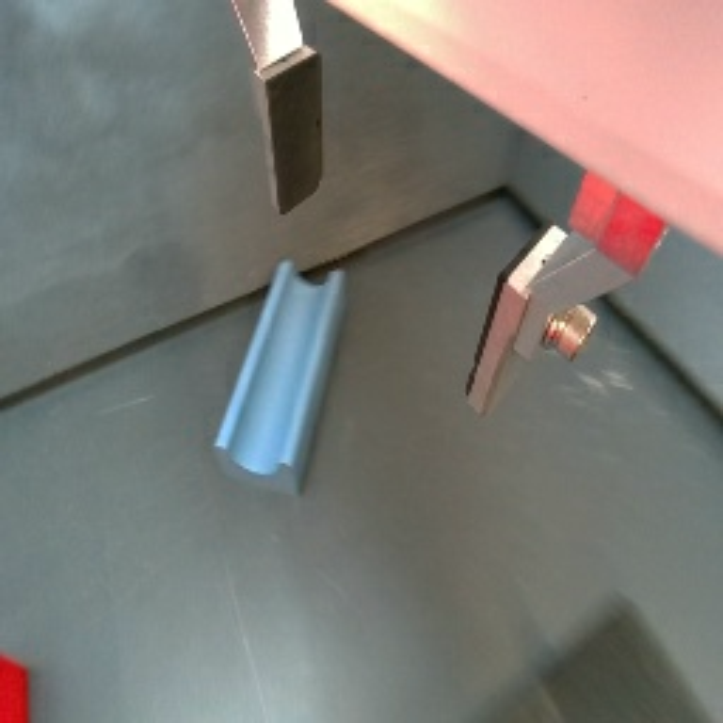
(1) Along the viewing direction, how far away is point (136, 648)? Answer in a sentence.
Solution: Point (136, 648) is at a depth of 0.183 m.
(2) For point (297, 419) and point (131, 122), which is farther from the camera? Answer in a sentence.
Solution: Comparing how far point (297, 419) and point (131, 122) are from the camera, the farther is point (131, 122).
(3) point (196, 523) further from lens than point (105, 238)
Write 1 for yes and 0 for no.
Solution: 0
